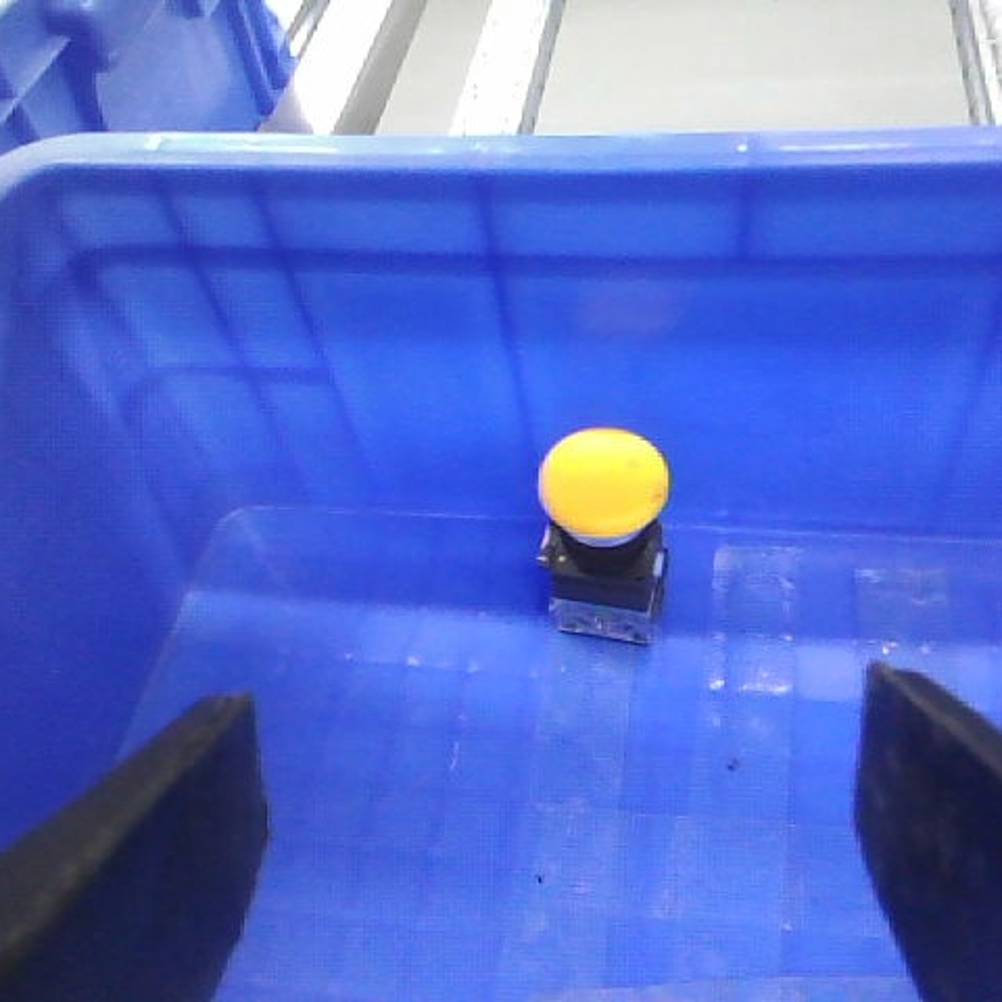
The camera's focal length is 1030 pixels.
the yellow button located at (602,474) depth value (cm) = 30.3
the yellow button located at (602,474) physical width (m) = 0.038
